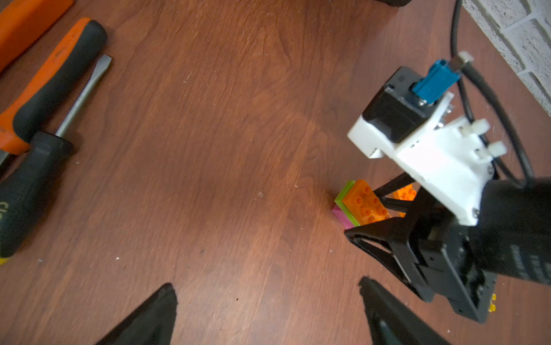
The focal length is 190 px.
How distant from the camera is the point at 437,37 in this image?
366 mm

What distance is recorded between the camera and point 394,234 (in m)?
0.148

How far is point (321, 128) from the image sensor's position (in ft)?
0.807

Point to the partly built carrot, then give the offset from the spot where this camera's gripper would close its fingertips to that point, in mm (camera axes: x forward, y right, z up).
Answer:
(362,205), offset (119, 102, 21)

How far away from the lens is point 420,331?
0.062m

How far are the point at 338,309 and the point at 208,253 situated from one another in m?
0.169

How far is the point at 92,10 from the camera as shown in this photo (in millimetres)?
167

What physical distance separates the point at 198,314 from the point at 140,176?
129 millimetres

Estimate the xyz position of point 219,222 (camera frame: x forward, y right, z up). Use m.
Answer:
(0.192, -0.051, -0.042)

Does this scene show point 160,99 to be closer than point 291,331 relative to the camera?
Yes

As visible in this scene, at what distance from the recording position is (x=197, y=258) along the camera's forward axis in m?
0.182

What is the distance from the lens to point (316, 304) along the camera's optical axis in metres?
0.223

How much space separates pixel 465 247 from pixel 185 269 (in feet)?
0.714

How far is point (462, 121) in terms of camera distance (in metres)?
0.122

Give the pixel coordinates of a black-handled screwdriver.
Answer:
(24, 191)

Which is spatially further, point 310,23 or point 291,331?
point 310,23

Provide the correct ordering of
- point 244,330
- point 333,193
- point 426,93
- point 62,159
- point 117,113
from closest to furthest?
point 426,93, point 62,159, point 117,113, point 244,330, point 333,193

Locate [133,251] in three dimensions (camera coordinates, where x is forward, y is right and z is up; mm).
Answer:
(164, -117, -58)

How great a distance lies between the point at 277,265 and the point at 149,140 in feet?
0.563

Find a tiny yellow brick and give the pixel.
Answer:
(492,302)
